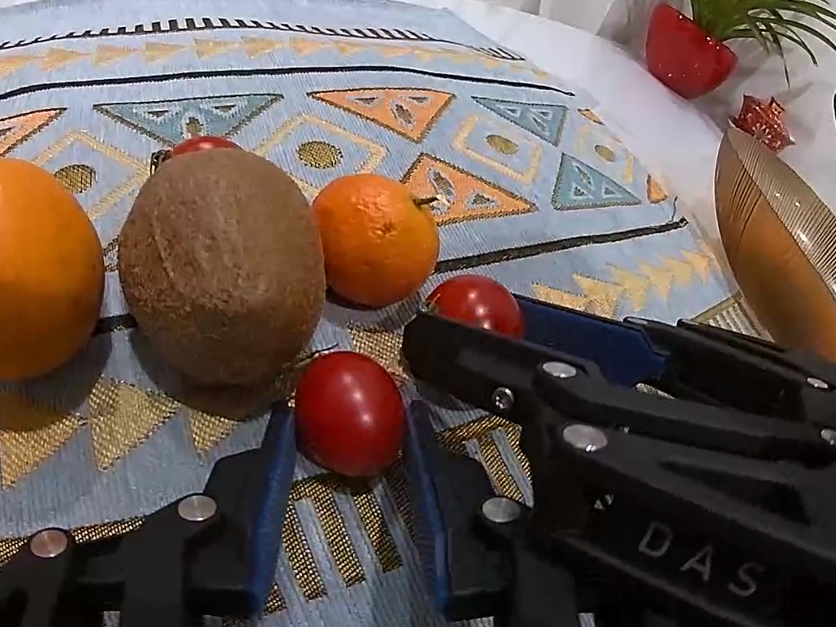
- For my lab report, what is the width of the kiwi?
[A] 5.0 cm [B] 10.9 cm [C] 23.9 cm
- [A] 5.0 cm
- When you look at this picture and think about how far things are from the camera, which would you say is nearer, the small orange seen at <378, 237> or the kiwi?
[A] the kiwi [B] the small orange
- [A] the kiwi
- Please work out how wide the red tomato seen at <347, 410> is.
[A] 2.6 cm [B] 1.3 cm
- [A] 2.6 cm
